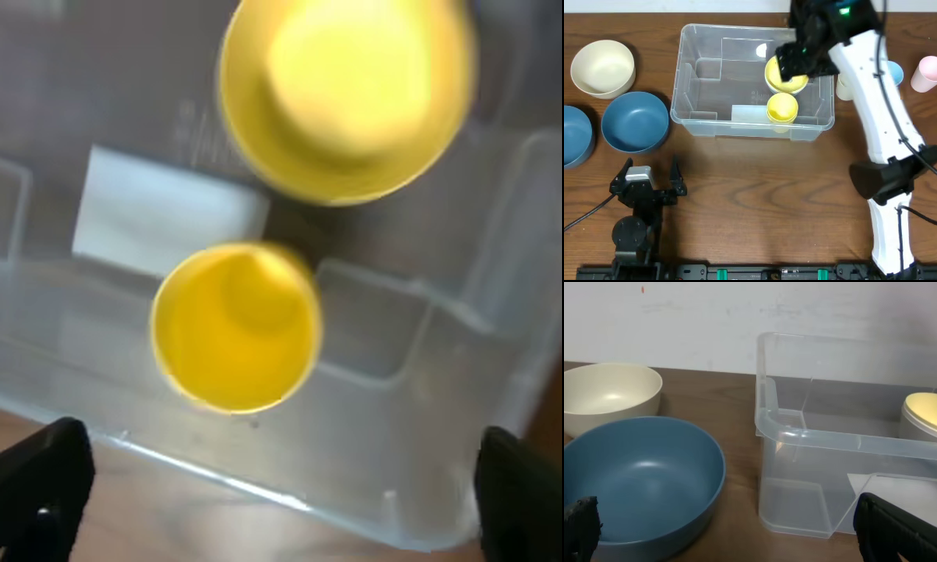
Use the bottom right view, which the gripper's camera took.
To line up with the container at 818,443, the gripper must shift right.
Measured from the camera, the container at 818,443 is 19.6cm away.
